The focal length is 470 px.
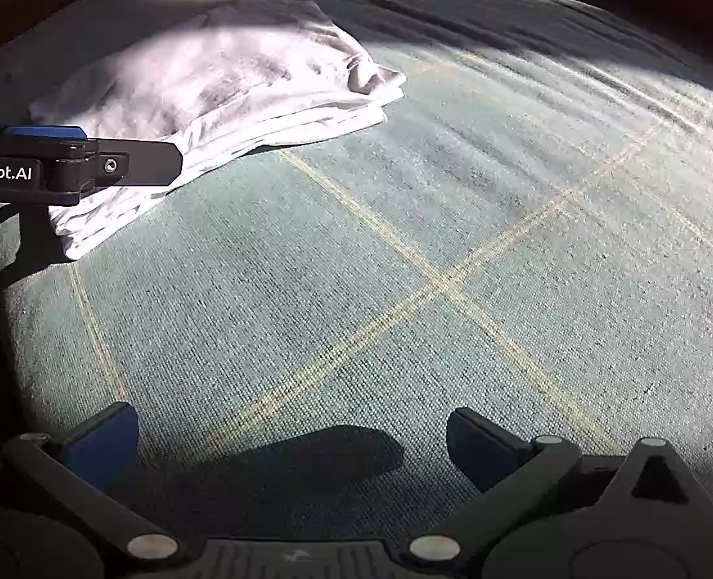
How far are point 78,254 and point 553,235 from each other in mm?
280

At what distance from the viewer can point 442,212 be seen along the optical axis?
265 millimetres

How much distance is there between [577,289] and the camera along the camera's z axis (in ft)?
0.754

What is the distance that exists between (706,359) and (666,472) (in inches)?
6.73

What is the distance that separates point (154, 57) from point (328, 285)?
0.285m

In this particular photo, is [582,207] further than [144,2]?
No

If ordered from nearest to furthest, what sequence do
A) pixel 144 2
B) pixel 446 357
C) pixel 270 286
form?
1. pixel 446 357
2. pixel 270 286
3. pixel 144 2

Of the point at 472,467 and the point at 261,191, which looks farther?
the point at 261,191

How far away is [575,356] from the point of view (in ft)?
0.679

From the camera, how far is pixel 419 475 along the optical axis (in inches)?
7.13

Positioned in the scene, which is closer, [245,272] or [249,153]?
[245,272]

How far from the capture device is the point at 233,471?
0.186 m

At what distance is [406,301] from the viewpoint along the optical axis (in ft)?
0.758

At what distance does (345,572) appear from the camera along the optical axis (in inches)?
2.11

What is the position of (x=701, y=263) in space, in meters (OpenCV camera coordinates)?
(0.210, -0.017, 0.235)

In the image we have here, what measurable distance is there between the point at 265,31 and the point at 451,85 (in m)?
0.171

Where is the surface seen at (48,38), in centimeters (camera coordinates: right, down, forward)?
(-47.6, -41.3, 57.4)

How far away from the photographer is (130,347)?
0.224 metres

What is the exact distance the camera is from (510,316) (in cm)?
22.2

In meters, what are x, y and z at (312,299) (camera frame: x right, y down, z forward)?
(-0.021, 0.005, 0.235)

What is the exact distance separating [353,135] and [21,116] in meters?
0.369

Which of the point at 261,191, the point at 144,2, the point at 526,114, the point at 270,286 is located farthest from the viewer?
the point at 144,2

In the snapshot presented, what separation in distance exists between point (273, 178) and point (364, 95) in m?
0.099
